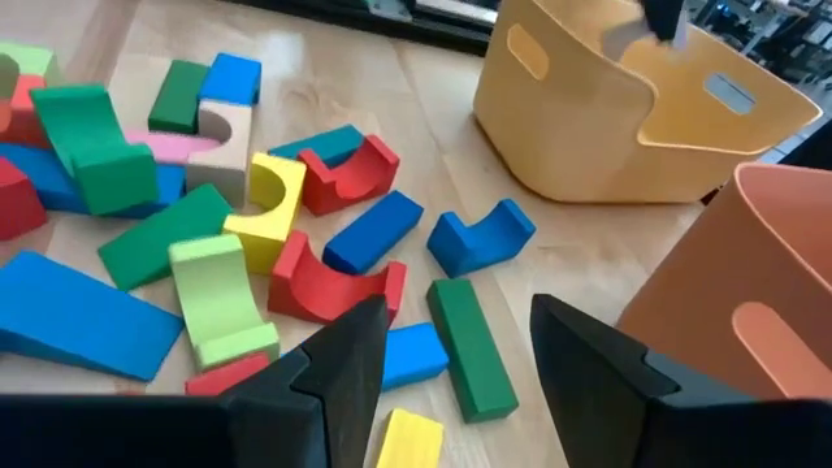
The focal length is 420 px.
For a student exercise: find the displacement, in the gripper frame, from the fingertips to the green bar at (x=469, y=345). Estimate: 0.6 inches right, 2.8 inches down and 3.3 inches forward.
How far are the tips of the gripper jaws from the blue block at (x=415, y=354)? My estimate: 3.9 inches.
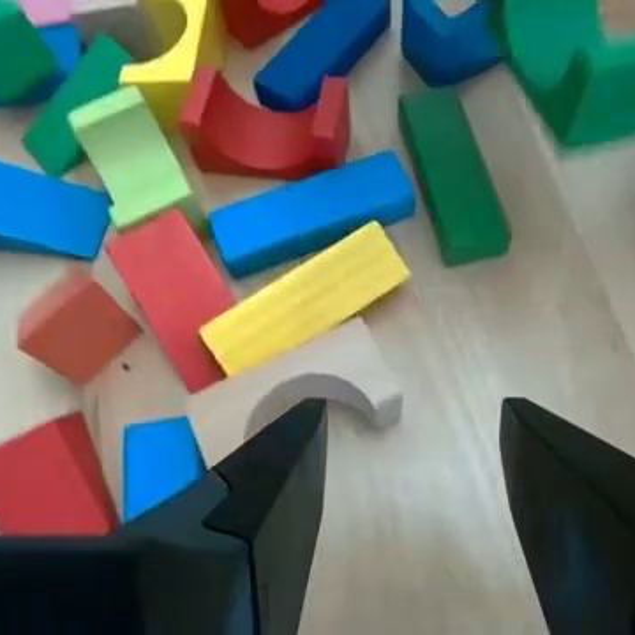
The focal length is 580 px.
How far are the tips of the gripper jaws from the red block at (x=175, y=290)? My estimate: 4.7 inches.
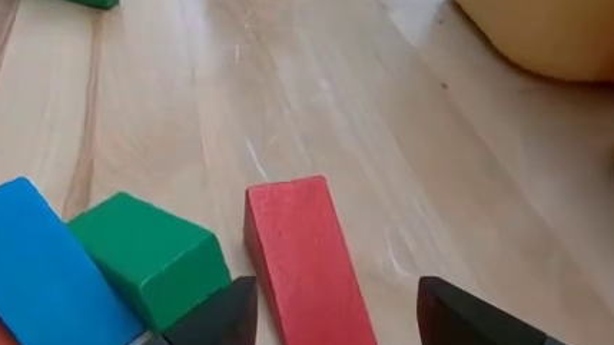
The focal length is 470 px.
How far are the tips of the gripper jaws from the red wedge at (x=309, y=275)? My estimate: 1.7 inches.
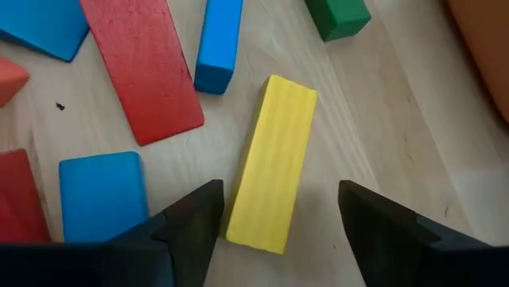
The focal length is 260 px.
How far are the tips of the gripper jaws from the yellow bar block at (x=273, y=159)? My estimate: 0.7 inches.
